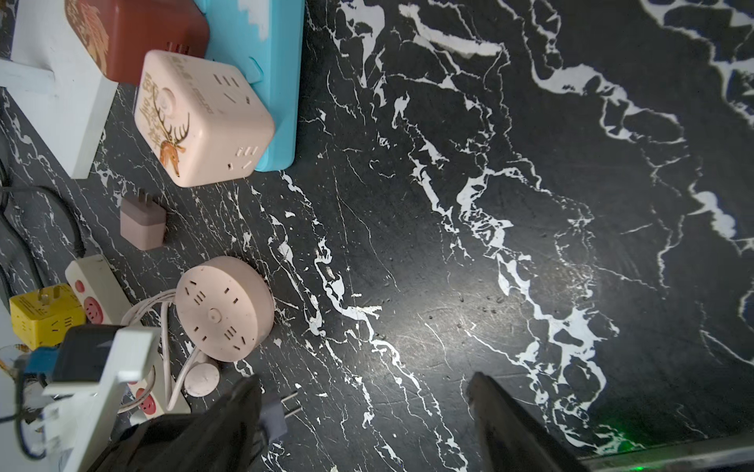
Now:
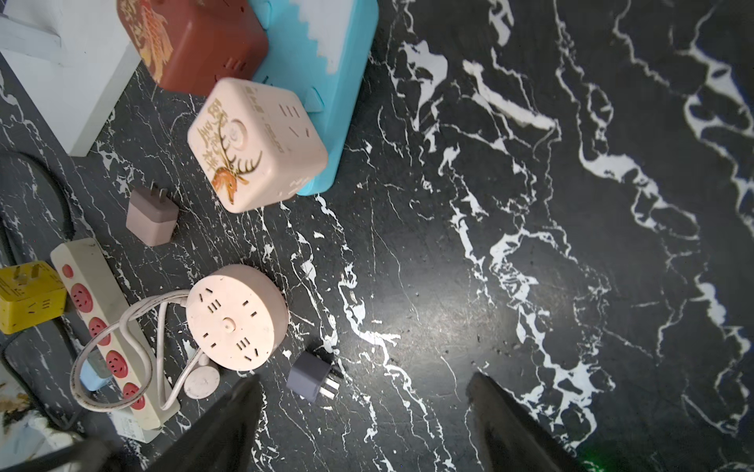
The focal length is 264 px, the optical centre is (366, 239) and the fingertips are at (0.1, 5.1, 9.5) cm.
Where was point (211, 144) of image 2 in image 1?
[152, 120]
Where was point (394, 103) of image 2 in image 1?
[339, 64]
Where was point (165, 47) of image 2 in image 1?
[103, 36]
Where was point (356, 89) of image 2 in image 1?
[297, 54]
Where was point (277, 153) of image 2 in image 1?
[205, 114]
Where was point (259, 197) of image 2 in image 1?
[202, 165]
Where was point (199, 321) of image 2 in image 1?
[189, 316]
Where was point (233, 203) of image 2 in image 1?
[179, 175]
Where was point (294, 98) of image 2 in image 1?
[234, 71]
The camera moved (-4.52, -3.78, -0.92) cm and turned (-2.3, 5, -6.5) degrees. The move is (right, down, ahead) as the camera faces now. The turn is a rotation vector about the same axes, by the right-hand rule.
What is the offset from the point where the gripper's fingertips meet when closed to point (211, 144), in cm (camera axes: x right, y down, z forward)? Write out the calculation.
Same point in image 1: (152, 120)
Lens distortion: small
Without the rotation = (152, 120) rotated by (2.3, -5, 6.5) degrees = (123, 69)
Parallax in x = 123 - 211 = -88 px
Pixels from centre = 123 - 366 = -243 px
Depth = (focal length × move right - pixels from centre × move ahead) / parallax = (264 × (-4.52) - (-243) × (-0.92)) / (-88) = (-1193.28 - 223.56) / (-88) = -1416.84 / (-88) = 16.1 cm
Right of the camera ≈ -9.5 cm
Down from the camera ≈ -5.4 cm
Offset = (right, down, depth) - fingertips = (-9.5, -5.4, 16.1) - (0.1, 5.1, 9.5) = (-9.6, -10.5, 6.6) cm
Would the fingertips close on that exact spot? no
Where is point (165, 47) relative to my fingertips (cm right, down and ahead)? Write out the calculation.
Same point in image 1: (103, 36)
Lens distortion: small
Without the rotation = (103, 36) rotated by (2.3, -5, 6.5) degrees = (71, -37)
Parallax in x = 71 - 165 = -94 px
Pixels from centre = 71 - 366 = -295 px
Depth = (focal length × move right - pixels from centre × move ahead) / parallax = (264 × (-4.52) - (-295) × (-0.92)) / (-94) = (-1193.28 - 271.4) / (-94) = -1464.68 / (-94) = 15.6 cm
Right of the camera ≈ -11.9 cm
Down from the camera ≈ -10.6 cm
Offset = (right, down, depth) - fingertips = (-11.9, -10.6, 15.6) - (0.1, 5.1, 9.5) = (-12.0, -15.7, 6.1) cm
Would the fingertips close on that exact spot? no
